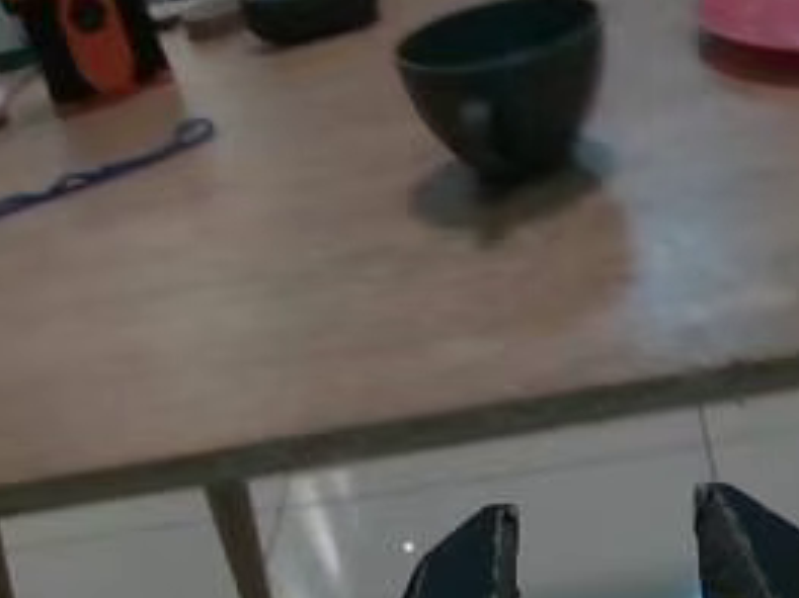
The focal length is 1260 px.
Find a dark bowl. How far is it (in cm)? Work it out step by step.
Location: (499, 74)
Edge pixels: (408, 88), (596, 88)
Apparent span = 596 - 408 = 188 px
True span ≈ 8.6 cm
Distance from the camera = focal length × true span / apparent span = 1260 × 8.6 / 188 = 57.6 cm
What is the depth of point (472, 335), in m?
0.479
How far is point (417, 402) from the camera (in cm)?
44.8
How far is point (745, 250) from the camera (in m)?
0.494
